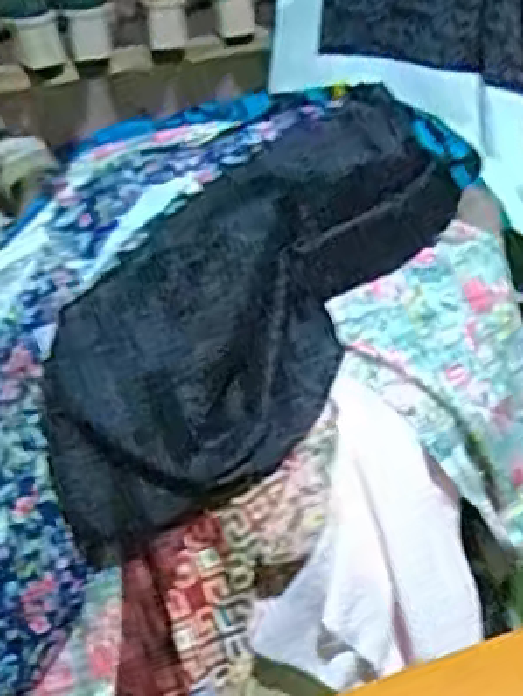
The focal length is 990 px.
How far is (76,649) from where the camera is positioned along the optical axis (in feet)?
2.89

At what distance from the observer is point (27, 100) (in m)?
1.32

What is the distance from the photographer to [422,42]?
1.27 m

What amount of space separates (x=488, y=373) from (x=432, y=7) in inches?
20.89

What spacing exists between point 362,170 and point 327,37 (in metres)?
0.40

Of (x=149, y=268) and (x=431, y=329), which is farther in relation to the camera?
(x=431, y=329)

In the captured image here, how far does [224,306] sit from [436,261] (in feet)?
0.80

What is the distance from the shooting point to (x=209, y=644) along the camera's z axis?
2.823 ft

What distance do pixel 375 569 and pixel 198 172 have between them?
39.8 centimetres

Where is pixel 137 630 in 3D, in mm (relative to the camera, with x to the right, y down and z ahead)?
(-112, 254, 871)

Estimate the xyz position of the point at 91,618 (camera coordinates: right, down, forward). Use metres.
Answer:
(-0.152, 0.243, 0.872)

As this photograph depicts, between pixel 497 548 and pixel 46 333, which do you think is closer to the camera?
pixel 46 333

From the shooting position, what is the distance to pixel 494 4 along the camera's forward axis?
4.038 ft

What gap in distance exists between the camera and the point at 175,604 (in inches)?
33.34

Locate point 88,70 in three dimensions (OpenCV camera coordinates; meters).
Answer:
(-0.220, -0.351, 1.292)

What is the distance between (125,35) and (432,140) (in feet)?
1.64

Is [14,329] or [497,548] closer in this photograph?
[14,329]

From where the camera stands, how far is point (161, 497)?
83.1 cm

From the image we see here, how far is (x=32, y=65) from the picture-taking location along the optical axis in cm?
126.9

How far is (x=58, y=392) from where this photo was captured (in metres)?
0.81

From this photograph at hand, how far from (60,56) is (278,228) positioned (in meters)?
0.52
